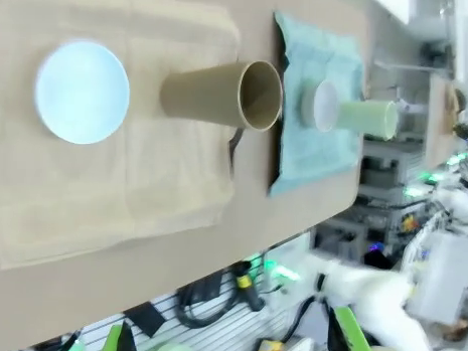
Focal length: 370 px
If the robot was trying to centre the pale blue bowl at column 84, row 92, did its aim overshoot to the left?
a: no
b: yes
a
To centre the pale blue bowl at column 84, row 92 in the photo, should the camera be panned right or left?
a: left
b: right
a
